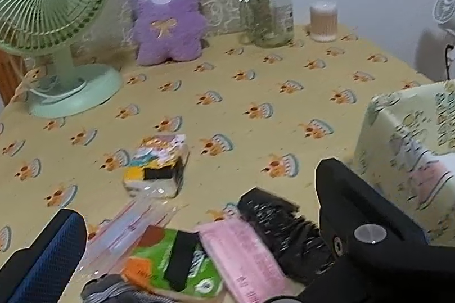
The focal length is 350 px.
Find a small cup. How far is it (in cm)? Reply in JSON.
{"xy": [325, 21], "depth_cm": 63.2}
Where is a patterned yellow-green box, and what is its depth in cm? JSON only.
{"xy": [449, 114], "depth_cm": 26.7}
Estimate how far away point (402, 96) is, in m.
0.25
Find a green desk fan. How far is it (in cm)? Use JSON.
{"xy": [44, 1], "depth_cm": 37.2}
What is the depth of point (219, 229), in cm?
23.7
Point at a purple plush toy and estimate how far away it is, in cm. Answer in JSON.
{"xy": [167, 7], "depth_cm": 58.3}
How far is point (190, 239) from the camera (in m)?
0.25
